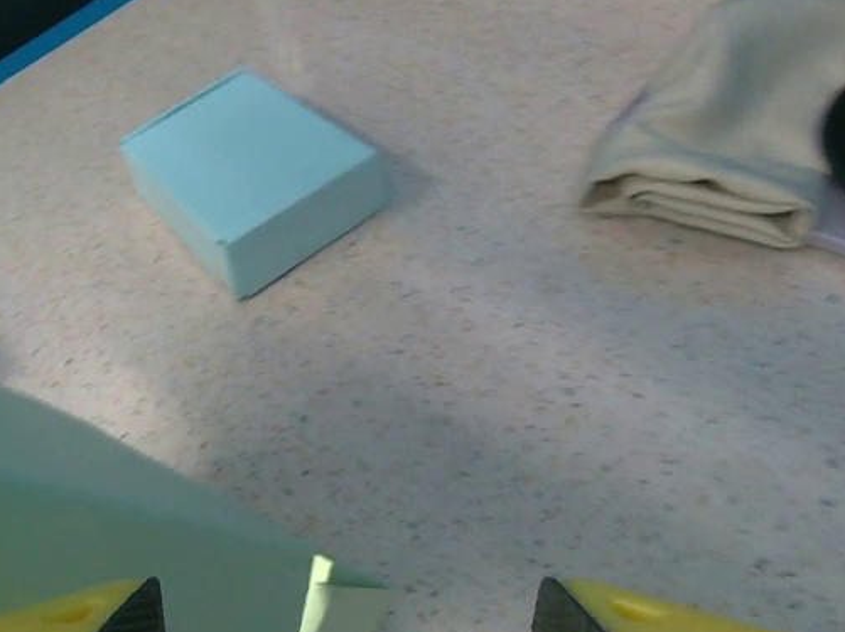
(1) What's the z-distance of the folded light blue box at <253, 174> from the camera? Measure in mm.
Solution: Close to 377 mm.
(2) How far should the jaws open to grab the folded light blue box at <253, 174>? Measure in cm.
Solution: My estimate is 11.6 cm.
